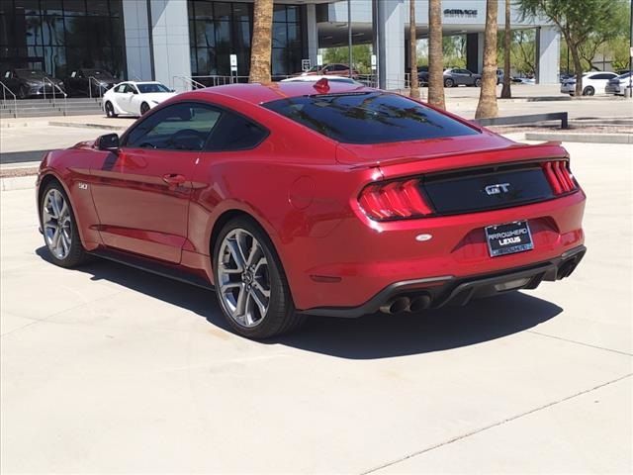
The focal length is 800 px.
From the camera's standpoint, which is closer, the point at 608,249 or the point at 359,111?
the point at 359,111

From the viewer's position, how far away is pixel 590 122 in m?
22.6

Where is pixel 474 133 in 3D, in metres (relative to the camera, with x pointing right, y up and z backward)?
(1.04, 0.69, -5.25)

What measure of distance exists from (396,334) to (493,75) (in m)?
19.5

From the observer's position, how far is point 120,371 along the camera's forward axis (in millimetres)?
4633

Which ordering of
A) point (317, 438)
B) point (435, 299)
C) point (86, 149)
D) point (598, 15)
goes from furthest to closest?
point (598, 15)
point (86, 149)
point (435, 299)
point (317, 438)

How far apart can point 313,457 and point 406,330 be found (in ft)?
5.82

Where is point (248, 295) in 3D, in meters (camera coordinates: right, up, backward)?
(-0.42, -0.36, -4.93)

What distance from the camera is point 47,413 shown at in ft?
13.5

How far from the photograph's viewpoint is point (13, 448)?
12.3ft

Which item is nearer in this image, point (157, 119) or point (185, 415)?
point (185, 415)

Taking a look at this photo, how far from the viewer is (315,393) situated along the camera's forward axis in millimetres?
4133

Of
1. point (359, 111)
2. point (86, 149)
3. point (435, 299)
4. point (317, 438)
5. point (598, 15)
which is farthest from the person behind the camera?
point (598, 15)

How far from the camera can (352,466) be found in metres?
3.35

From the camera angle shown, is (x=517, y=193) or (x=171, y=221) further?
(x=171, y=221)

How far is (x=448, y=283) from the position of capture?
425cm

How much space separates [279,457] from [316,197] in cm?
148

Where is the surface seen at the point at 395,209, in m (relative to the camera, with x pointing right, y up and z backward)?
(0.42, 0.15, -4.20)

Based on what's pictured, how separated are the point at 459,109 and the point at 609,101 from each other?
820 centimetres

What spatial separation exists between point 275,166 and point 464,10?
65.8m

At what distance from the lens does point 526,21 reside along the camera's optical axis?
6781 centimetres

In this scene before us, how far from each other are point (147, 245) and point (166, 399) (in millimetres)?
1878

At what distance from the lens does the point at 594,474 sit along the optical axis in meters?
3.20
